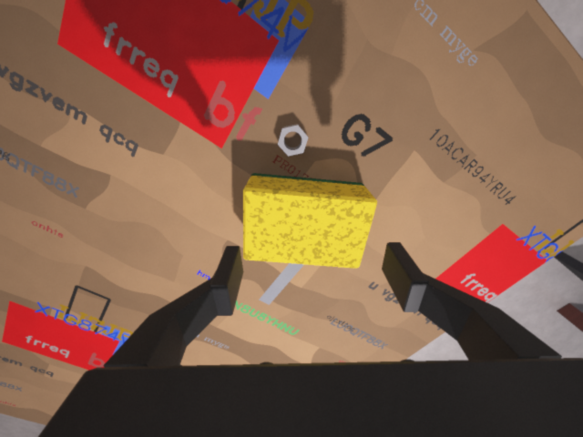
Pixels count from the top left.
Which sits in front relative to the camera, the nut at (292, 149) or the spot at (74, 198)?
nut at (292, 149)
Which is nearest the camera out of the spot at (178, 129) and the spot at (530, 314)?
spot at (178, 129)
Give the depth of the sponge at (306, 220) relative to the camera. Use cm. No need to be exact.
17
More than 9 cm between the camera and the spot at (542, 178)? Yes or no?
yes
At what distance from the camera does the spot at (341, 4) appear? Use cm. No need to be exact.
14
